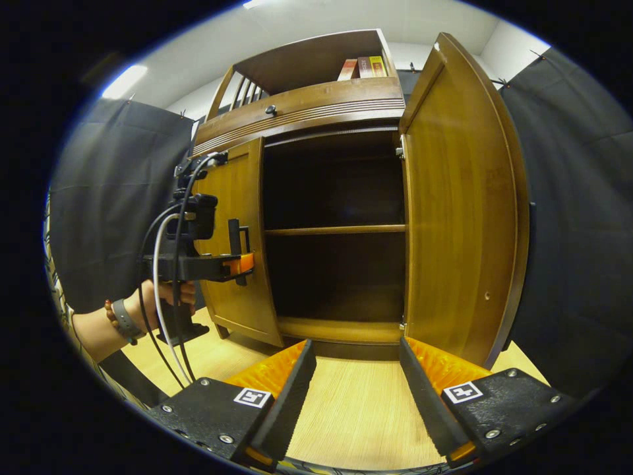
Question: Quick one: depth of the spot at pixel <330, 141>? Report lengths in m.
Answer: 0.429m

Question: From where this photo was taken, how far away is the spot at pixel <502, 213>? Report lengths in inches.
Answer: 3.4in

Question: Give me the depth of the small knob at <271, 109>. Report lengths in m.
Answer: 0.398m

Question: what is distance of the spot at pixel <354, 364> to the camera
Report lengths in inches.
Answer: 17.4in

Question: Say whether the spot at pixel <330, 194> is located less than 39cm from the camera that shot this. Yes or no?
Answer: no

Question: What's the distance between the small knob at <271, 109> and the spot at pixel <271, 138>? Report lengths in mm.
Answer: 85mm

